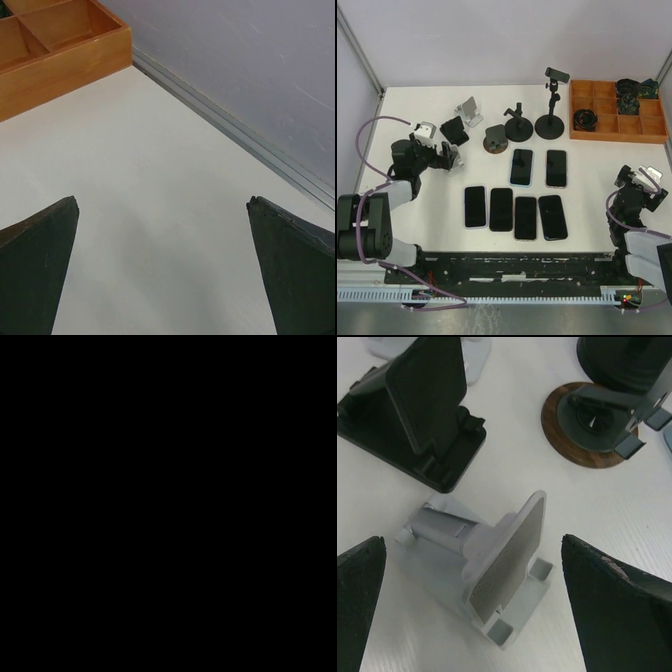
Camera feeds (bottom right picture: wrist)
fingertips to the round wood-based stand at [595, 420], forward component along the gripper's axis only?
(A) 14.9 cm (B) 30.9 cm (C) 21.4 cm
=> A
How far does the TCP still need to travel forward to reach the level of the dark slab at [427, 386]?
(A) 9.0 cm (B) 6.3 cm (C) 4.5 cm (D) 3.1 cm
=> A
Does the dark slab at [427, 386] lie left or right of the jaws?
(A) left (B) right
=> A
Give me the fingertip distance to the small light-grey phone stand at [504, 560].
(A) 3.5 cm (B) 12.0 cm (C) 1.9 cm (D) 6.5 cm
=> C
